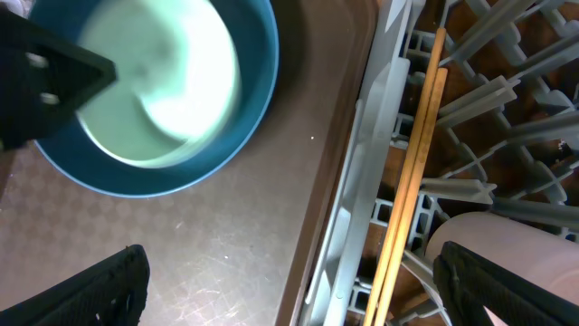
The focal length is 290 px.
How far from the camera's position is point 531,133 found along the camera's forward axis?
0.195 m

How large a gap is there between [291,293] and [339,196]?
9.5 cm

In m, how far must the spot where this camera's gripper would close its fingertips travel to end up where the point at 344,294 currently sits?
0.059

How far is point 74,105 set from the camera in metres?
0.179

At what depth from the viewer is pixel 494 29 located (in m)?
0.180

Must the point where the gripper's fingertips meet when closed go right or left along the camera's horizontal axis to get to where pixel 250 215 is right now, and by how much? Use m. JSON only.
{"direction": "left", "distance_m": 0.030}

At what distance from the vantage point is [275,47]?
200mm

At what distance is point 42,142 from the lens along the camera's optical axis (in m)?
0.216

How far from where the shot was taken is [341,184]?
205 millimetres

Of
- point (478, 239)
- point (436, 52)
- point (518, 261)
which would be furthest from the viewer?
point (436, 52)

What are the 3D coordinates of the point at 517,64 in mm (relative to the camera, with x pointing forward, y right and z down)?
(221, 176, -74)

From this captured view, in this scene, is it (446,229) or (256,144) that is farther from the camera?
(256,144)

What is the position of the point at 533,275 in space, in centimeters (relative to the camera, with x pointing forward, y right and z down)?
(12.5, 10.6, 4.9)

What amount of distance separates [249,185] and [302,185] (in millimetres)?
45

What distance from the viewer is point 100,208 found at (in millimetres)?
259

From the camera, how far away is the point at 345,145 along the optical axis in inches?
9.25

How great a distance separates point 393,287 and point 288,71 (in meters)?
0.188

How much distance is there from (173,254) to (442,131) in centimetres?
24.1

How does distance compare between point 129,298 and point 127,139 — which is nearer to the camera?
point 129,298

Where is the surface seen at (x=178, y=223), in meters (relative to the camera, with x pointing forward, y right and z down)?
(0.251, -0.093, 0.053)

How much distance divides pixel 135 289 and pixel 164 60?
22.0 cm

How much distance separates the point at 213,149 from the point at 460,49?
198 mm

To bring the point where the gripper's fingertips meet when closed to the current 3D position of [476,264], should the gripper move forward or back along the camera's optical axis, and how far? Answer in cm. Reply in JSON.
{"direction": "back", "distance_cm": 1.8}

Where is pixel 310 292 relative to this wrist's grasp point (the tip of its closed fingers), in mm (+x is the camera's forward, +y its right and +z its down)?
(110, 17, 56)

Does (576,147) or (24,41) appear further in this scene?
(576,147)

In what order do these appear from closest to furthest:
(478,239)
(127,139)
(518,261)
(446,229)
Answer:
1. (518,261)
2. (478,239)
3. (446,229)
4. (127,139)

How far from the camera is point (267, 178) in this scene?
9.71 inches
